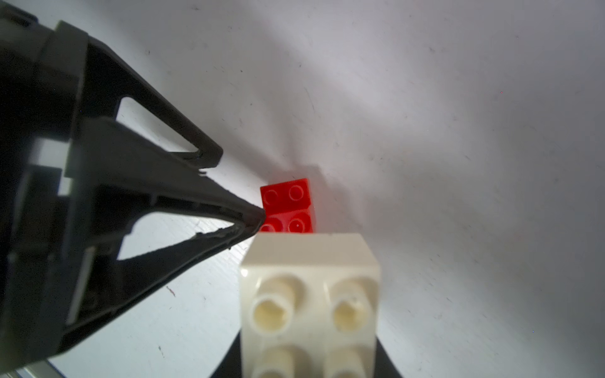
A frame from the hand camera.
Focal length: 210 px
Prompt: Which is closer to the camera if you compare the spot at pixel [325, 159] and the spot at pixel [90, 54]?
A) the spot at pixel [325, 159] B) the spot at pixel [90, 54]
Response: B)

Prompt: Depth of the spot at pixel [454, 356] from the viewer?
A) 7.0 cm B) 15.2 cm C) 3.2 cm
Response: B)

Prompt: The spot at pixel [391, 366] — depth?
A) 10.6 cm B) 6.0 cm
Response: B)

